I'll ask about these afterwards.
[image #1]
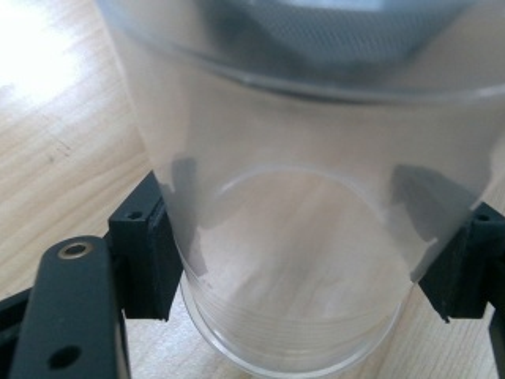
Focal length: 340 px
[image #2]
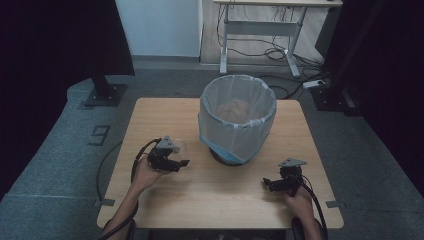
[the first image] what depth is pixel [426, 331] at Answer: 6.0 inches
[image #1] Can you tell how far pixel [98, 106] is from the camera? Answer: 8.9 inches
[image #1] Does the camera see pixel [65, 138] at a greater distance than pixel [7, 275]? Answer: yep
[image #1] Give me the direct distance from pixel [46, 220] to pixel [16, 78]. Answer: 4.7 inches
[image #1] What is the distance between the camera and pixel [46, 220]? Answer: 7.3 inches
